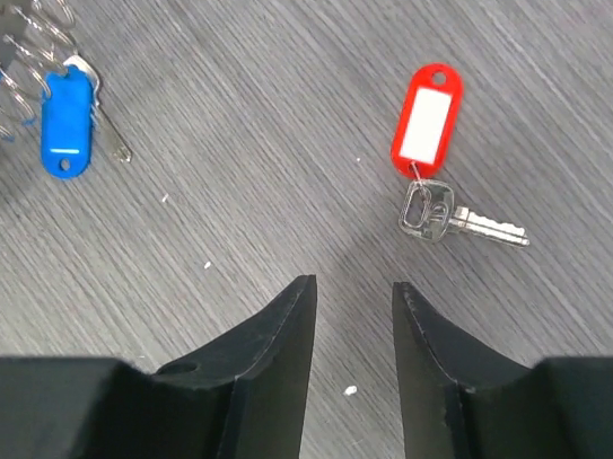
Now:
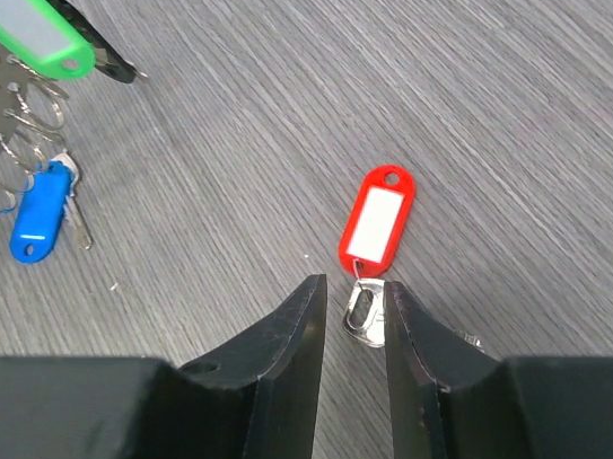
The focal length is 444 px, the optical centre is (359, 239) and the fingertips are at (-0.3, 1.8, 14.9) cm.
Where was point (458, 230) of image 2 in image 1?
[505, 129]
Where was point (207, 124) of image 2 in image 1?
[234, 19]
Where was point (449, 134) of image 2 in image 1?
[495, 29]
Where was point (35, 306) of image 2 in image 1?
[85, 221]
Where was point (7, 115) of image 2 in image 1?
[15, 13]
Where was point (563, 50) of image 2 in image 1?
out of view
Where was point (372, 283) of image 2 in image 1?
[425, 184]
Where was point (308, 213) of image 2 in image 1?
[356, 116]
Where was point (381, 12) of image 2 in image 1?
out of view
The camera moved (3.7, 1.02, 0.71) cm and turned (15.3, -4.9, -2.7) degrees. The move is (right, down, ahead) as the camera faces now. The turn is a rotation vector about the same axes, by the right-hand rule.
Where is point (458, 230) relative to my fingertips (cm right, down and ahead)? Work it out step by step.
Same point in image 1: (505, 129)
Lens distortion: small
With the camera's turn undone = (505, 129) rotated by (-15.3, 4.9, 2.7) degrees = (546, 256)
Shift in x = 546 − 458 = 88 px
Pixels from centre = 546 − 359 = 187 px
Depth = (focal length × move right − pixels from centre × move ahead) / shift = (444 × 3.7 − 187 × 0.71) / 88 = (1642.8 − 132.77) / 88 = 1510.03 / 88 = 17.2 cm
Right of the camera = (x − centre x) × depth / focal length = (458 − 359) × 17.2 / 444 = 3.8 cm
Down from the camera = (y − centre y) × depth / focal length = (230 − 239) × 17.2 / 444 = -0.3 cm
Offset = (right, down, depth) − fingertips = (3.8, -0.3, 17.2) − (-0.3, 1.8, 14.9) = (4.1, -2.1, 2.3) cm
If I closed now, would that point be between the fingertips? no
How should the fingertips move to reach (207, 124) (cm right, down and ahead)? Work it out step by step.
Same point in image 1: (234, 19)
Lens distortion: small
With the camera's turn undone = (234, 19) rotated by (-15.3, 4.9, 2.7) degrees = (290, 151)
Shift in x = 290 − 207 = 83 px
Pixels from centre = 290 − 359 = -69 px
Depth = (focal length × move right − pixels from centre × move ahead) / shift = (444 × 3.7 − (-69) × 0.71) / 83 = (1642.8 − (-48.99)) / 83 = 1691.79 / 83 = 20.4 cm
Right of the camera = (x − centre x) × depth / focal length = (207 − 359) × 20.4 / 444 = -7.0 cm
Down from the camera = (y − centre y) × depth / focal length = (124 − 239) × 20.4 / 444 = -5.3 cm
Offset = (right, down, depth) − fingertips = (-7.0, -5.3, 20.4) − (-0.3, 1.8, 14.9) = (-6.7, -7.1, 5.5) cm
If I closed now, would that point be between the fingertips? no
